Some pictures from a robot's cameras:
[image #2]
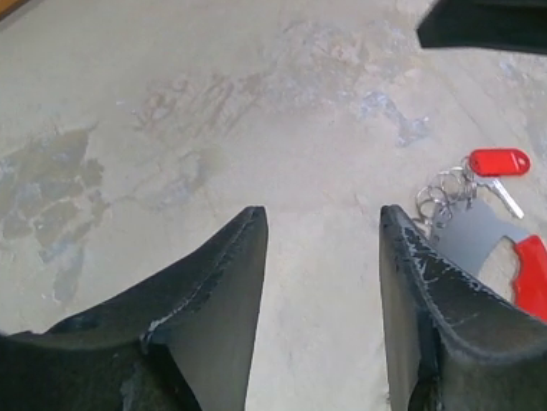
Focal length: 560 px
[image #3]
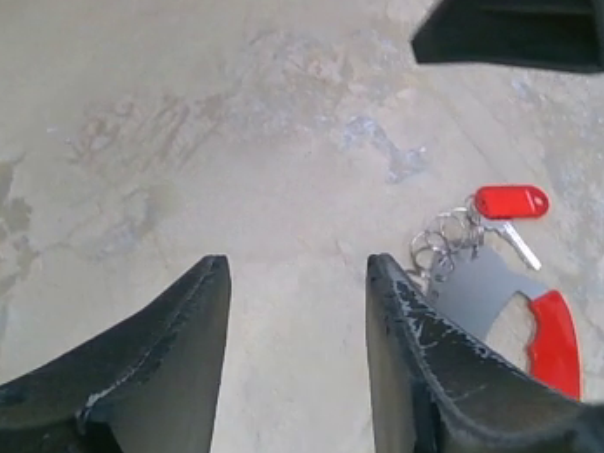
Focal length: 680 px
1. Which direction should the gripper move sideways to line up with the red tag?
right
